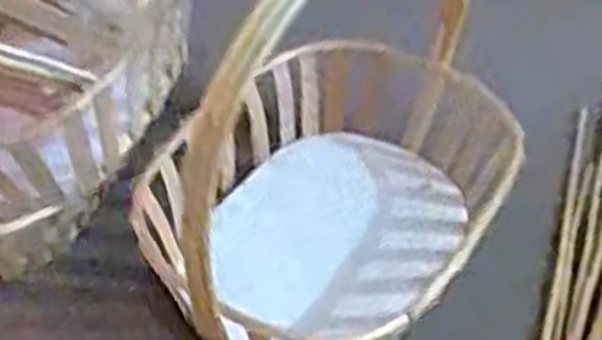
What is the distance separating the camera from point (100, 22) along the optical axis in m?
0.733

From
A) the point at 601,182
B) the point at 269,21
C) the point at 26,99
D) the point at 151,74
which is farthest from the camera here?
the point at 601,182

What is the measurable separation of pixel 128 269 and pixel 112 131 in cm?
15.2

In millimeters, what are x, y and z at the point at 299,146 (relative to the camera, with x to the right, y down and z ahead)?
(-2, -26, 1092)

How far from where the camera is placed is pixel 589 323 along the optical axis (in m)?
0.943

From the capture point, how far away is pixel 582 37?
1.490 metres

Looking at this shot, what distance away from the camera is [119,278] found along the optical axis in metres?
0.962

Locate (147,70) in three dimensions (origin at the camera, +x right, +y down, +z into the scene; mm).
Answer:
(-142, -92, 922)

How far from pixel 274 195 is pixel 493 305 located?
24.4 cm

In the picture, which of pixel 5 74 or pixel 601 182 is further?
pixel 601 182

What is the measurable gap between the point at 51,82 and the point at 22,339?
0.962ft

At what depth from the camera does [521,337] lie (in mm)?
957

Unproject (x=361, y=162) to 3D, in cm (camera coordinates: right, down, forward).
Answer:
(6.3, -0.9, 107.4)

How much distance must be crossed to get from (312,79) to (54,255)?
0.343 m

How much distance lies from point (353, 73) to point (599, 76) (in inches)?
21.10

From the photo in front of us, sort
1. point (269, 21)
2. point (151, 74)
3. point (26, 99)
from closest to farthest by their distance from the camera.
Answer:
point (269, 21)
point (26, 99)
point (151, 74)

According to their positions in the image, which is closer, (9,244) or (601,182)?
(9,244)

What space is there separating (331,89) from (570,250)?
298mm

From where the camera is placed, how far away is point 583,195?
1.090m

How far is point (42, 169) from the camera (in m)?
0.846

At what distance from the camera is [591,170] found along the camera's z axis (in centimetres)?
112.1

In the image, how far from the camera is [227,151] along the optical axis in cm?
103.9
